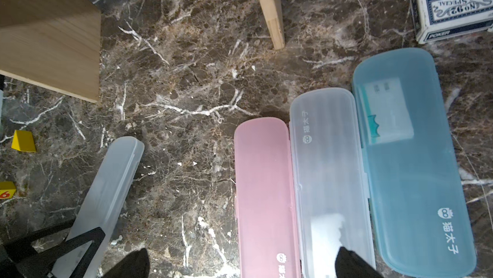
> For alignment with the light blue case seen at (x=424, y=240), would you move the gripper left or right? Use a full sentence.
To bring the tool in line with the light blue case seen at (x=424, y=240), nudge it right.
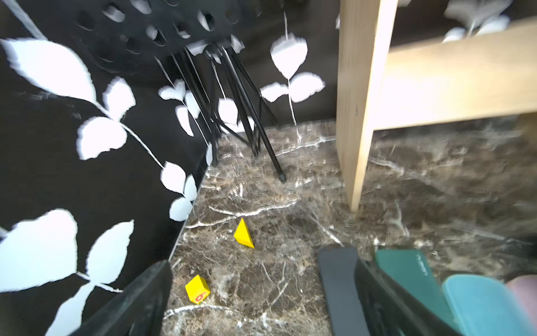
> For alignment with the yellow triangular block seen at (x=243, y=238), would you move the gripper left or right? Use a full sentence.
To bring the tool in line with the yellow triangular block seen at (x=243, y=238), nudge it left.
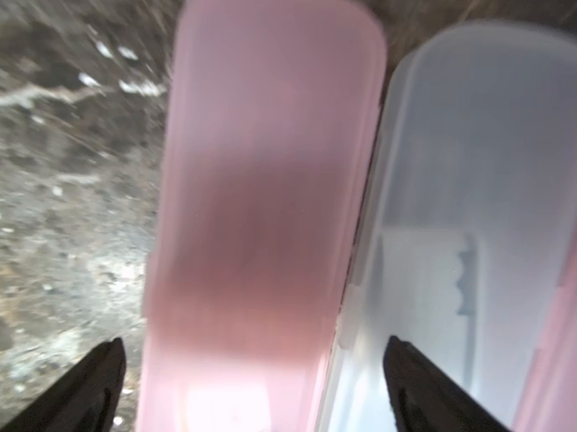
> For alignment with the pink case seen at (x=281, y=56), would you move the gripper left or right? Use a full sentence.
To bring the tool in line with the pink case seen at (x=281, y=56), nudge it right.
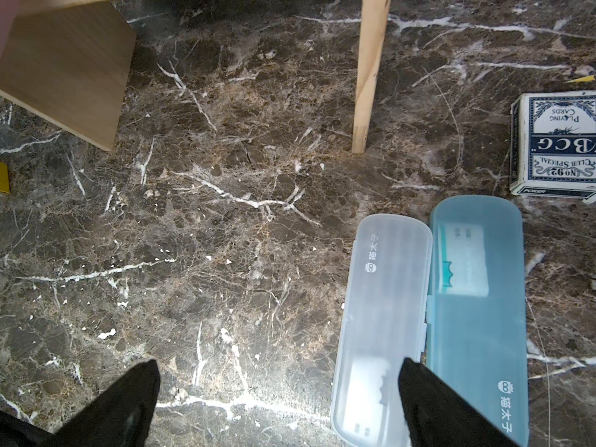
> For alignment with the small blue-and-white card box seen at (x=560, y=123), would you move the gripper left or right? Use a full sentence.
To bring the tool in line with the small blue-and-white card box, nudge it right.
